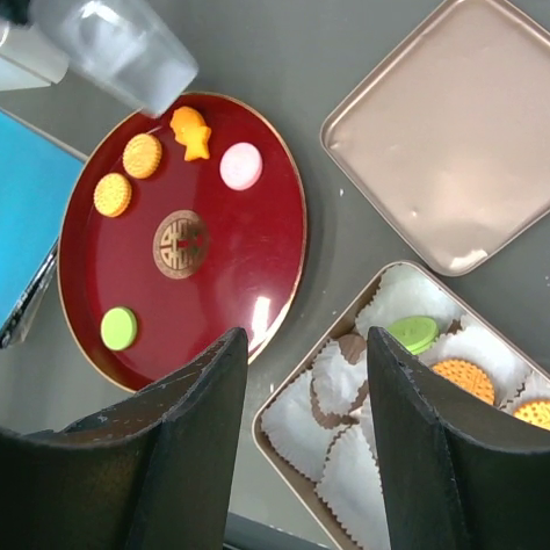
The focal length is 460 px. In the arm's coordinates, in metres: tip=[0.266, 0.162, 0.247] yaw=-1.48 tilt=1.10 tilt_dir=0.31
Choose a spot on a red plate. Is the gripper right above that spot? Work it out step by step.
Red plate: at (250, 239)
Going straight down, the gripper lands at: (425, 351)
Gap right in the image ≈ -0.158 m
Gap up in the image ≈ 0.104 m
Image right, in the arm's axes = (cos(yaw), sin(yaw)) = (cos(-1.48), sin(-1.48)) = (0.091, -0.996)
Image up, in the arm's axes = (-sin(yaw), cos(yaw)) = (0.996, 0.091)
Move = gap right × image right + gap up × image up = -0.158 × (0.091, -0.996) + 0.104 × (0.996, 0.091) = (0.089, 0.167) m
Target = tip + move = (0.266, 0.162) + (0.089, 0.167) = (0.355, 0.329) m
Distance to move = √(0.089² + 0.167²) = 0.189 m
Lined up (within 0.02 m)? 0.189 ≥ 0.02, so no
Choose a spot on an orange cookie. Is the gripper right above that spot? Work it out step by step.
Orange cookie: at (458, 370)
Going straight down, the gripper lands at: (425, 351)
Gap right in the image ≈ 0.027 m
Gap up in the image ≈ -0.014 m
Image right, in the arm's axes = (cos(yaw), sin(yaw)) = (cos(-1.48), sin(-1.48)) = (0.091, -0.996)
Image up, in the arm's axes = (-sin(yaw), cos(yaw)) = (0.996, 0.091)
Move = gap right × image right + gap up × image up = 0.027 × (0.091, -0.996) + (-0.014) × (0.996, 0.091) = (-0.011, -0.028) m
Target = tip + move = (0.266, 0.162) + (-0.011, -0.028) = (0.255, 0.134) m
Distance to move = √((-0.011)² + (-0.028)²) = 0.030 m
Lined up (within 0.02 m)? 0.030 ≥ 0.02, so no
